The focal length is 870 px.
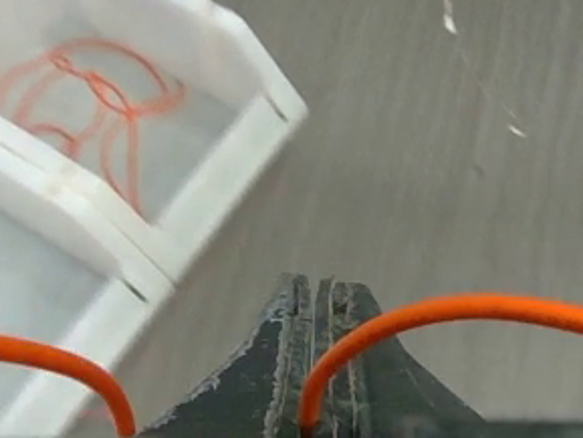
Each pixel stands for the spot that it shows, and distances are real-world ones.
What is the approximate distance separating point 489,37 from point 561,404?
226 millimetres

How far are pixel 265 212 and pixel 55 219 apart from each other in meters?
0.115

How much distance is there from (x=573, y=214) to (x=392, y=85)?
5.09 inches

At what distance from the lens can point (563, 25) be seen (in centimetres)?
53.1

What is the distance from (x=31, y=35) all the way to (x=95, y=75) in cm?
4.5

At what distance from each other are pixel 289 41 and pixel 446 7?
0.102 metres

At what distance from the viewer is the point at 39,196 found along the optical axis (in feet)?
1.329

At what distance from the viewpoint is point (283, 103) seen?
46.3cm

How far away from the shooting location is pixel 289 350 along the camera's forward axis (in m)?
0.106

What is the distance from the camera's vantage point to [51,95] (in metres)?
0.512

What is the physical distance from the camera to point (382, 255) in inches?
18.45

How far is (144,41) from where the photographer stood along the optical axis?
50.2cm

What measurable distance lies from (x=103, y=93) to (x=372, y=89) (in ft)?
0.514

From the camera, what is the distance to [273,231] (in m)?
0.477

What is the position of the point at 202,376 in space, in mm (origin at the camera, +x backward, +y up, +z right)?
(-444, -79, -44)

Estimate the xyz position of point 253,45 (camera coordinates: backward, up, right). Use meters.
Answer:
(-0.446, 0.089, -0.019)

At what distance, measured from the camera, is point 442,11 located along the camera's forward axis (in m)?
0.536

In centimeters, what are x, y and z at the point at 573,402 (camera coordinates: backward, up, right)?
(-43.2, -9.2, 14.2)
